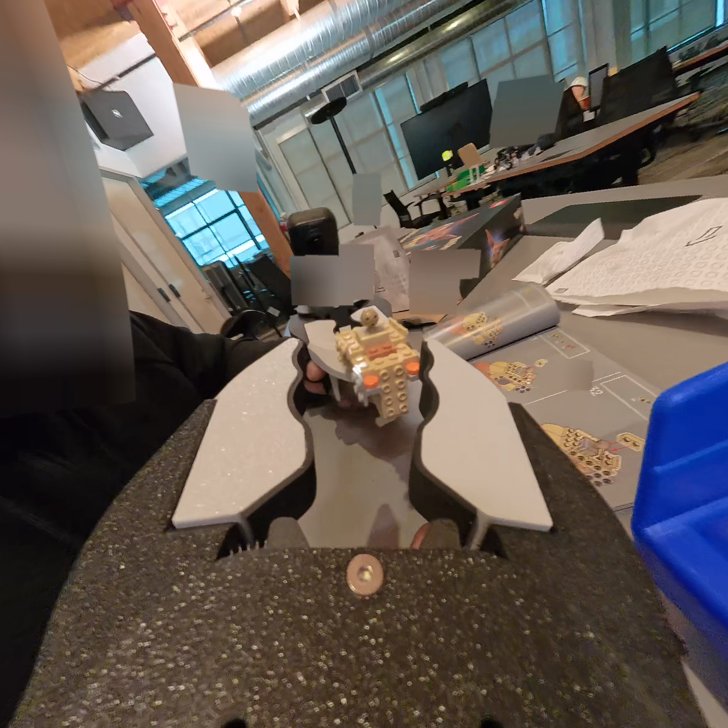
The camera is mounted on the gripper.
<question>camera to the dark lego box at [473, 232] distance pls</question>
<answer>0.491 meters.</answer>
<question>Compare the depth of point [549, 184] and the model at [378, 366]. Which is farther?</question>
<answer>Point [549, 184].</answer>
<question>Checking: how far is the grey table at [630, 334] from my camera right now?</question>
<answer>0.258 meters.</answer>
